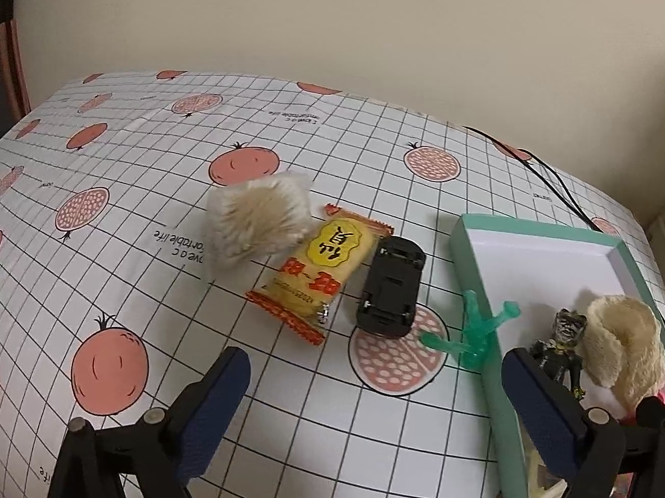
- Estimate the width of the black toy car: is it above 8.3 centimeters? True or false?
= False
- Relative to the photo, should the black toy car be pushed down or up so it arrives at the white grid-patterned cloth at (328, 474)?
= down
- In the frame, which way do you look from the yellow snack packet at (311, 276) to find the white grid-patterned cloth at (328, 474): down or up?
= down
